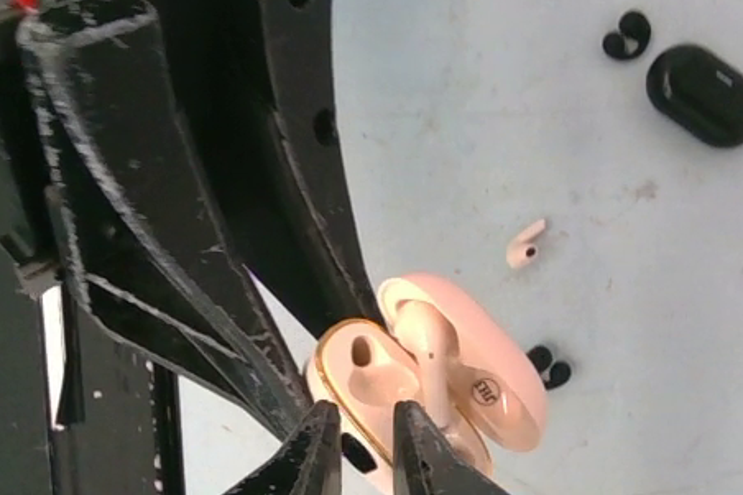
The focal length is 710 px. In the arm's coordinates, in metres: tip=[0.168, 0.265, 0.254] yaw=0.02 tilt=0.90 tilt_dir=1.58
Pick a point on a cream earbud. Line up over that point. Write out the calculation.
Cream earbud: at (426, 334)
Where the gripper would land: (370, 366)
Gap right in the image ≈ 0.014 m
Gap up in the image ≈ 0.016 m
Image right, in the arm's axes = (cos(yaw), sin(yaw)) = (cos(0.02), sin(0.02)) = (1.000, 0.020)
Image up, in the arm's axes = (-sin(yaw), cos(yaw)) = (-0.020, 1.000)
Move = gap right × image right + gap up × image up = 0.014 × (1.000, 0.020) + 0.016 × (-0.020, 1.000) = (0.014, 0.016) m
Target = tip + move = (0.168, 0.265) + (0.014, 0.016) = (0.182, 0.281) m
Distance to move = √(0.014² + 0.016²) = 0.021 m
Already lined up (within 0.02 m)? 0.021 ≥ 0.02, so no
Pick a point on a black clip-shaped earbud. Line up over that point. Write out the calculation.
Black clip-shaped earbud: at (625, 43)
Where the gripper would land: (370, 366)
Gap right in the image ≈ 0.143 m
Gap up in the image ≈ 0.175 m
Image right, in the arm's axes = (cos(yaw), sin(yaw)) = (cos(0.02), sin(0.02)) = (1.000, 0.020)
Image up, in the arm's axes = (-sin(yaw), cos(yaw)) = (-0.020, 1.000)
Move = gap right × image right + gap up × image up = 0.143 × (1.000, 0.020) + 0.175 × (-0.020, 1.000) = (0.139, 0.178) m
Target = tip + move = (0.168, 0.265) + (0.139, 0.178) = (0.307, 0.443) m
Distance to move = √(0.139² + 0.178²) = 0.226 m
Already lined up (within 0.02 m)? 0.226 ≥ 0.02, so no
